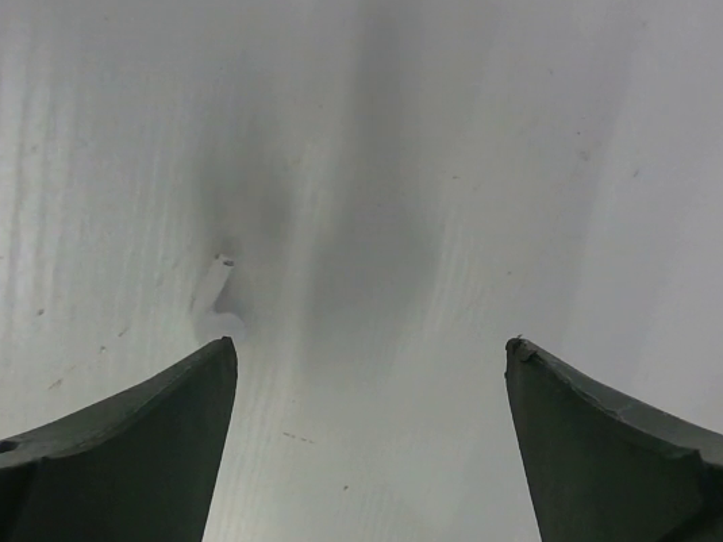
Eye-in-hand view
point (x=361, y=289) distance from lens ... 186 mm
closer: point (x=169, y=429) or point (x=672, y=392) ... point (x=169, y=429)
point (x=296, y=18) vs point (x=134, y=460) nearer camera ... point (x=134, y=460)
more distant: point (x=466, y=20) or point (x=550, y=284) ... point (x=550, y=284)
